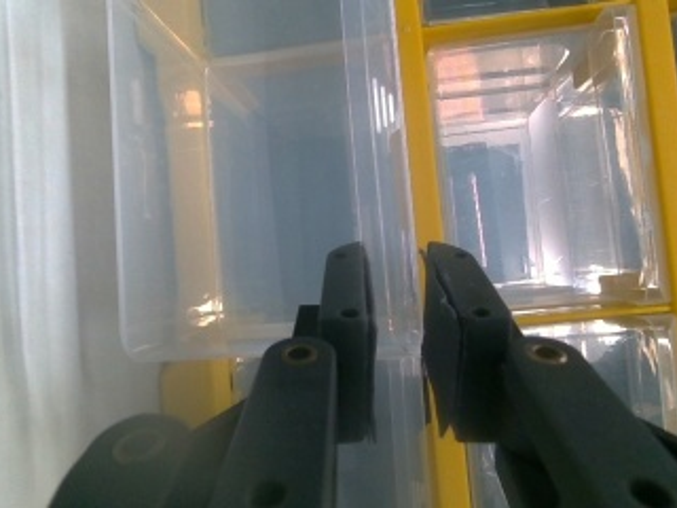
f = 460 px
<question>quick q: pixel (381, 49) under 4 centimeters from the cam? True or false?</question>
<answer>False</answer>
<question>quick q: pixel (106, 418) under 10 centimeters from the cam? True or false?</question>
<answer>False</answer>
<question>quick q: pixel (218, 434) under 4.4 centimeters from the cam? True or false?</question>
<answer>False</answer>
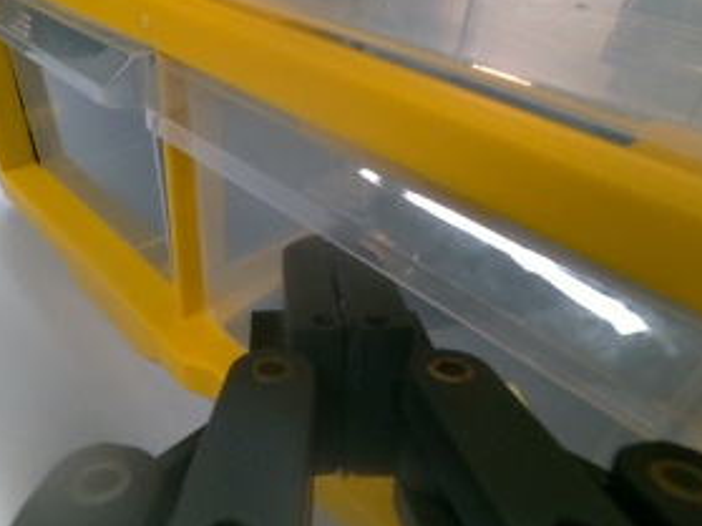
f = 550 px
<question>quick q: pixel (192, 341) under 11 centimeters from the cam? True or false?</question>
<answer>False</answer>
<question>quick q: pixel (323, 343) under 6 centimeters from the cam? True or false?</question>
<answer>False</answer>
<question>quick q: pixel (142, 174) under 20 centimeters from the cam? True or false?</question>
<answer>True</answer>
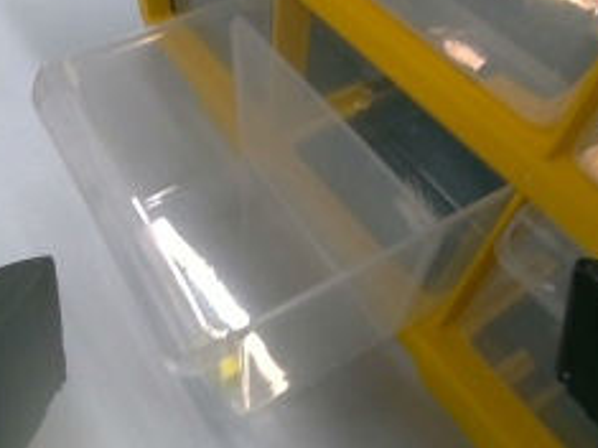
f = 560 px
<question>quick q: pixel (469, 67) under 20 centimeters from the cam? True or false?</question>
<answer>True</answer>
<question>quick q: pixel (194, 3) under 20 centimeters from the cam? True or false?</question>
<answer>False</answer>
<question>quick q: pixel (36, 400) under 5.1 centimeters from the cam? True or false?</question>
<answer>False</answer>
